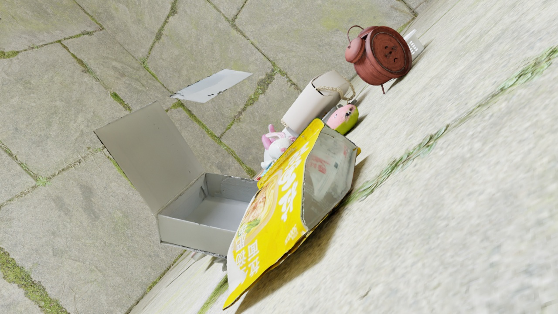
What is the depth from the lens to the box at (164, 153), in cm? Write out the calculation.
Edge pixels: (223, 69), (223, 258)
Actual size across the line of sight ≈ 32.2 cm
Size in the image = 258 − 69 = 189 px
Focal length ≈ 400 px
Distance from the camera = focal length × actual size ÷ size in the image = 400 × 32.2 ÷ 189 = 68.1 cm
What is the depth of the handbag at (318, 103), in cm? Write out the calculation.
Edge pixels: (282, 123), (347, 79)
Actual size across the line of sight ≈ 23.8 cm
Size in the image = √((347 − 282)² + (123 − 79)²) = 78 px
Distance from the camera = focal length × actual size ÷ size in the image = 400 × 23.8 ÷ 78 = 122.1 cm
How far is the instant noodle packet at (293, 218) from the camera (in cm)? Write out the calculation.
Edge pixels: (360, 151), (224, 304)
Actual size across the line of sight ≈ 25.1 cm
Size in the image = √((360 − 224)² + (304 − 151)²) = 205 px
Distance from the camera = focal length × actual size ÷ size in the image = 400 × 25.1 ÷ 205 = 49.0 cm
